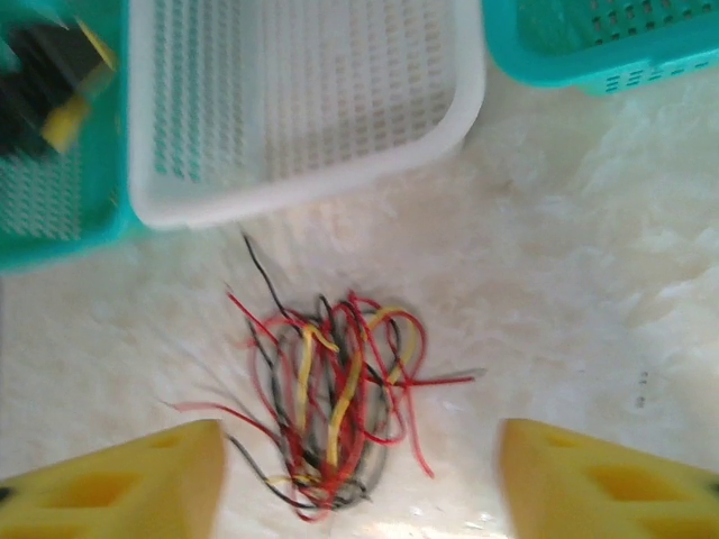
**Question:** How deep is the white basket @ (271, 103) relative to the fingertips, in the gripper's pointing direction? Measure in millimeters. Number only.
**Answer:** 358

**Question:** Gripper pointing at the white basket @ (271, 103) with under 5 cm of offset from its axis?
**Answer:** no

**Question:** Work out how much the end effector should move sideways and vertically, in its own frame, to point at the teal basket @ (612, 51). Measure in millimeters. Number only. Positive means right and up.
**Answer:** [103, 77]

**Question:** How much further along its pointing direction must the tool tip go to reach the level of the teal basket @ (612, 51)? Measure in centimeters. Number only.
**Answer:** 13.1

